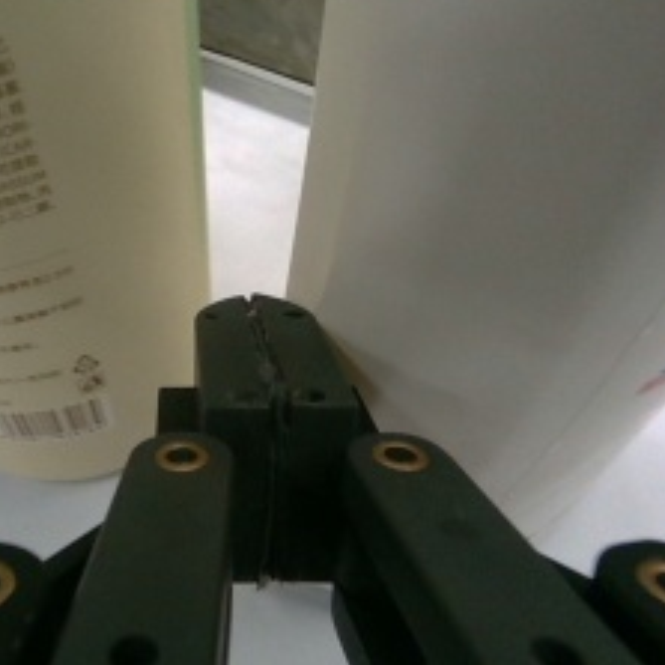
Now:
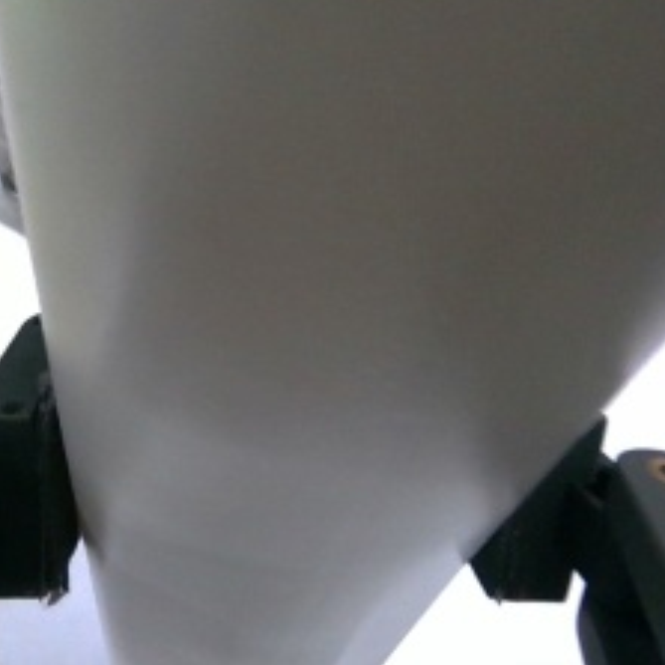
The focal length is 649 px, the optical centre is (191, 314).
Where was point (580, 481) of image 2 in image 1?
on the gripper
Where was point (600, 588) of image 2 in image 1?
on the gripper
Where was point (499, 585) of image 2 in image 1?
on the gripper
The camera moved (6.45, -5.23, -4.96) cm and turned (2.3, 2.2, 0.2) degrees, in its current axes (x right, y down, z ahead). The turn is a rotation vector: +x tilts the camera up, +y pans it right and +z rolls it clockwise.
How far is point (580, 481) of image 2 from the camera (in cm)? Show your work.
Match in image 1: it moves with the camera, so can't triangulate
Estimated depth: about 7.5 cm
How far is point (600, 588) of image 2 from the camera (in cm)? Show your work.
Match in image 1: it moves with the camera, so can't triangulate
Estimated depth: about 7.1 cm
